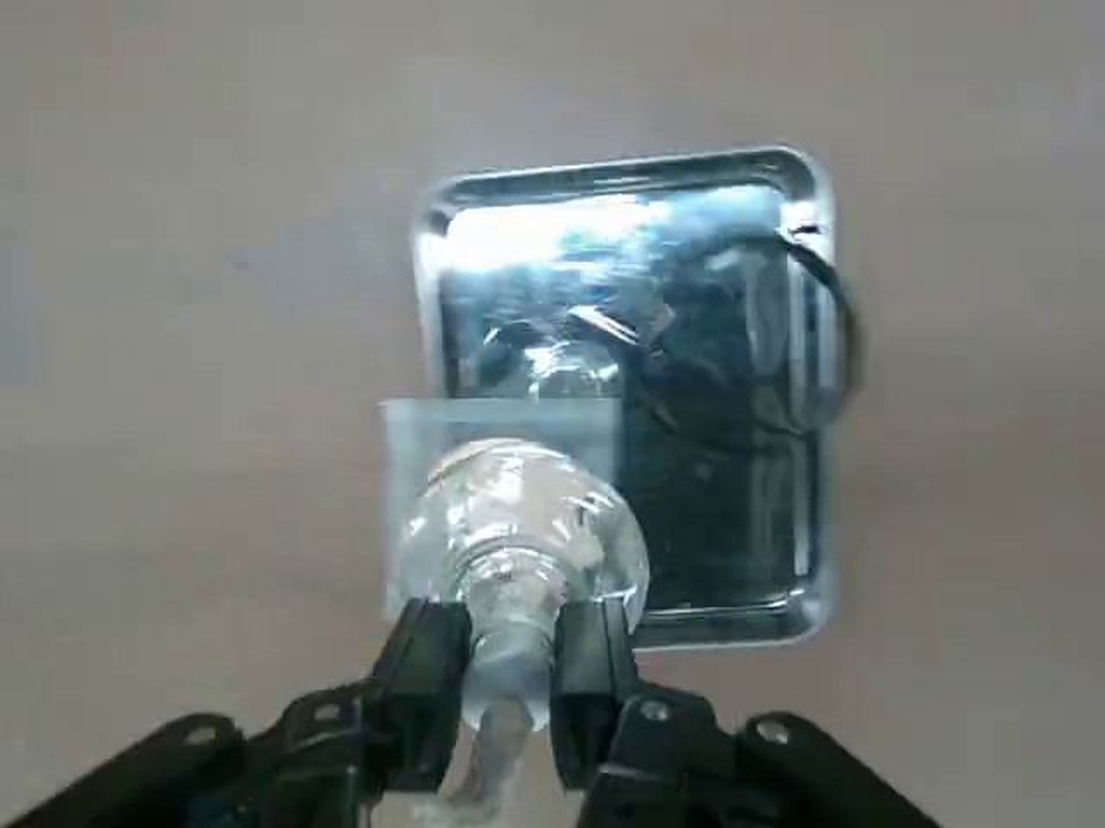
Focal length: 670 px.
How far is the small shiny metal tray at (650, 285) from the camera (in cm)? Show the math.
Real size ≈ 26.2 cm
Opposite edges: (621, 163), (666, 645)
Size in the image = √((666 − 621)² + (645 − 163)²) = 484 px
Distance from the camera = focal length × real size ÷ size in the image = 670 × 26.2 ÷ 484 = 36.3 cm
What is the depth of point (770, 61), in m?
0.329
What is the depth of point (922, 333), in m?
0.349
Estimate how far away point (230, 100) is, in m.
0.352
